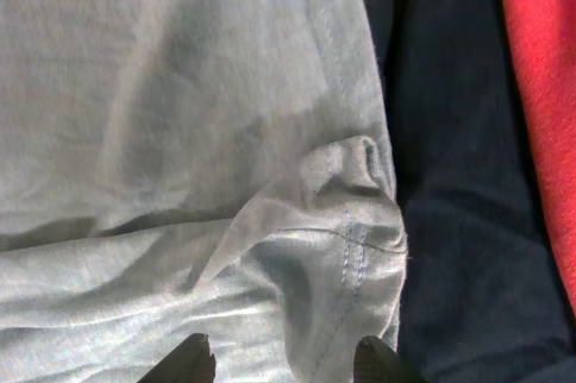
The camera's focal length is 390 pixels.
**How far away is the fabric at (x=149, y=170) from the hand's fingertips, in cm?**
9.8 centimetres.

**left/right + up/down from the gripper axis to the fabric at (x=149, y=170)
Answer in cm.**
Left by 5.5 centimetres / up by 2.1 centimetres.

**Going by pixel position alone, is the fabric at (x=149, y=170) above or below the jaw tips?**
Above.

